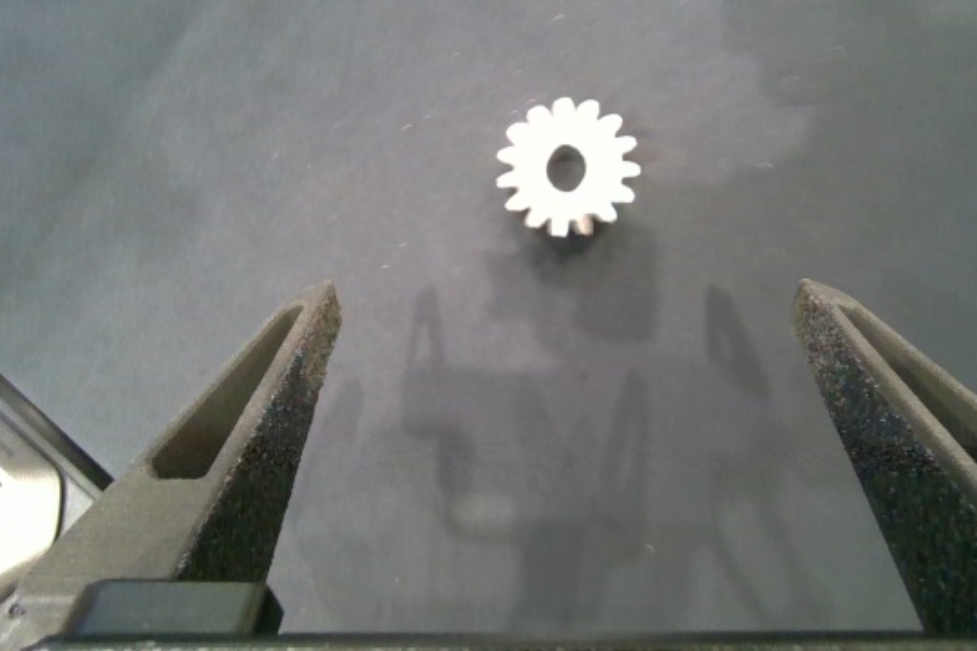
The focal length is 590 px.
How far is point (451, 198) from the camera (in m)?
0.215
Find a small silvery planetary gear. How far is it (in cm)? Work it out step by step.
Position in the image: (561, 127)
Endpoints: (512, 167), (639, 167)
Apparent size = 639 - 512 = 127 px
Real size ≈ 3.9 cm
Depth = focal length * real size / apparent size = 590 * 3.9 / 127 = 18.1 cm
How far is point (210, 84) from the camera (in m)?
0.221
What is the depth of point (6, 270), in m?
0.245
